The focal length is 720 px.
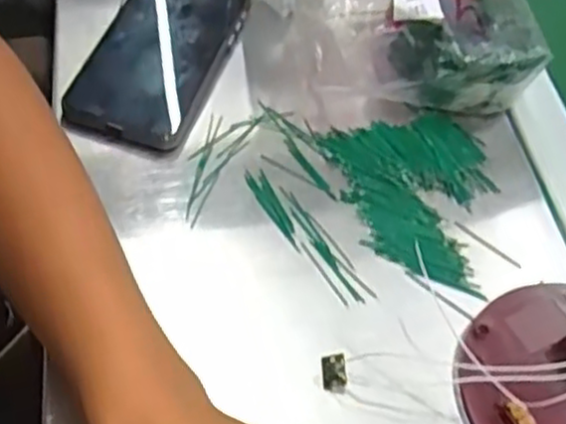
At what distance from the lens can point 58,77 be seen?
0.438m

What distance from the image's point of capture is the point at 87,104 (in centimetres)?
43.2

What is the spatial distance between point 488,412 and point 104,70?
0.299 m

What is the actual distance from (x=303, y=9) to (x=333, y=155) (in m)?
0.134

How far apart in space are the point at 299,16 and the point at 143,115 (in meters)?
0.162

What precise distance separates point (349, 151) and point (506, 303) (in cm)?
12.6

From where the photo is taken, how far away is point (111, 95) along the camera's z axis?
1.430ft

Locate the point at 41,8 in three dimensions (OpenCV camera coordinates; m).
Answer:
(-0.294, -0.248, 0.835)

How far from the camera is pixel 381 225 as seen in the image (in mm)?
425

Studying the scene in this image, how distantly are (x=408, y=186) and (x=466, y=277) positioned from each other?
0.064 m

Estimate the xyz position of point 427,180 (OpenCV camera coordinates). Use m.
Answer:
(0.085, -0.019, 0.445)

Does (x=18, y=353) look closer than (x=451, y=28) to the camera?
No

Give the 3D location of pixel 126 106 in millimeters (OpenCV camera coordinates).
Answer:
(-96, -65, 428)

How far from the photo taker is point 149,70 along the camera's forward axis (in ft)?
1.445

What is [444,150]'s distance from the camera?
0.460 metres

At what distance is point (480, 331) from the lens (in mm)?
391

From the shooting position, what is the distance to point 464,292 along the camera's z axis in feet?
1.340

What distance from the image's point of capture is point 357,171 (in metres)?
0.443

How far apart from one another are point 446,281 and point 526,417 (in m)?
0.084
